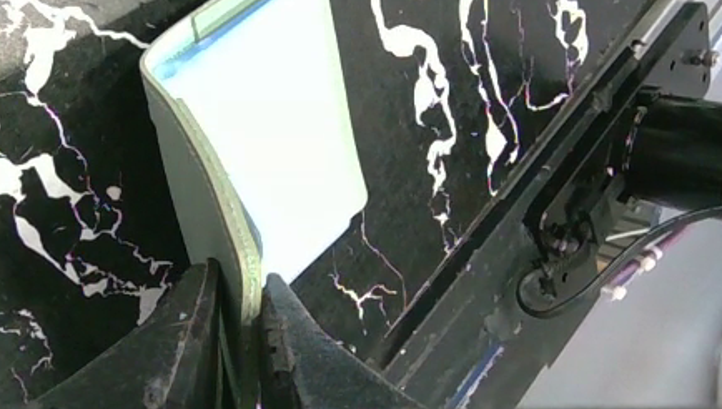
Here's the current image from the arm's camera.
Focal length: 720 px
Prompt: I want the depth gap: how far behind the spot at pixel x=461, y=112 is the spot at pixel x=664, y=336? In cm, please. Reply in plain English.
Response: The spot at pixel x=664, y=336 is more remote from the camera than the spot at pixel x=461, y=112 by 28.4 cm.

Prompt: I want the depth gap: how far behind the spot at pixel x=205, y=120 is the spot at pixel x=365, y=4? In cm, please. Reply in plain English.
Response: The spot at pixel x=365, y=4 is more remote from the camera than the spot at pixel x=205, y=120 by 4.1 cm.

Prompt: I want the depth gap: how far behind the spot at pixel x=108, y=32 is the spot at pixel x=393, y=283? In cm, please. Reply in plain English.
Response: The spot at pixel x=393, y=283 is more remote from the camera than the spot at pixel x=108, y=32 by 12.9 cm.

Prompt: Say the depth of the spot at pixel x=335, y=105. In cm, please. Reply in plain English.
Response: Seen from the camera, the spot at pixel x=335, y=105 lies at a depth of 25.7 cm.

